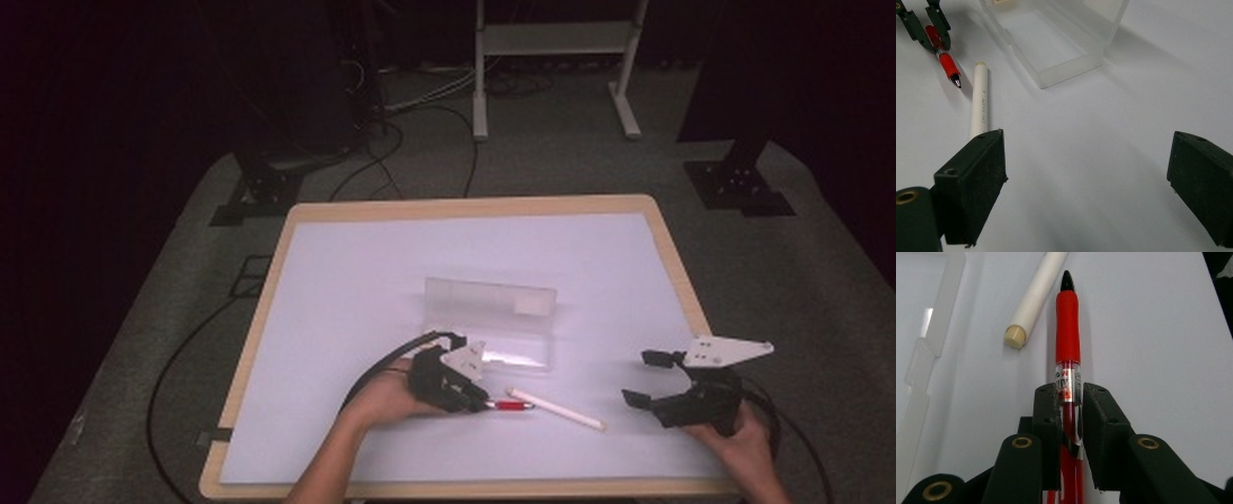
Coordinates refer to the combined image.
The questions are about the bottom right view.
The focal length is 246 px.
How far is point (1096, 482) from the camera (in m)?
0.080
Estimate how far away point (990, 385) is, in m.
0.128
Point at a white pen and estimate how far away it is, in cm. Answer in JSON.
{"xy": [1037, 295], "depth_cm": 13.5}
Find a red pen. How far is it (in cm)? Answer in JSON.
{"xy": [1067, 324], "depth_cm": 10.6}
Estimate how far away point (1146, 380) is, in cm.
13.0
